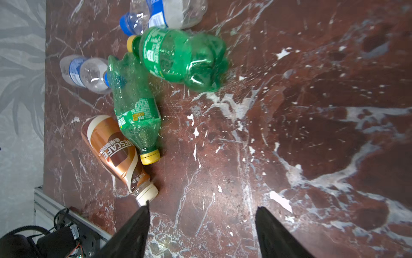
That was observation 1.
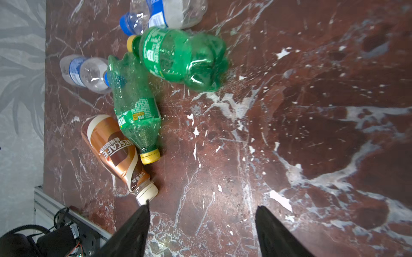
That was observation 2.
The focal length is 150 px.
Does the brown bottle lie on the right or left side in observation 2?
left
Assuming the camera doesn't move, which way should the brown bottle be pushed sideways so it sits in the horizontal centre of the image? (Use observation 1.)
right
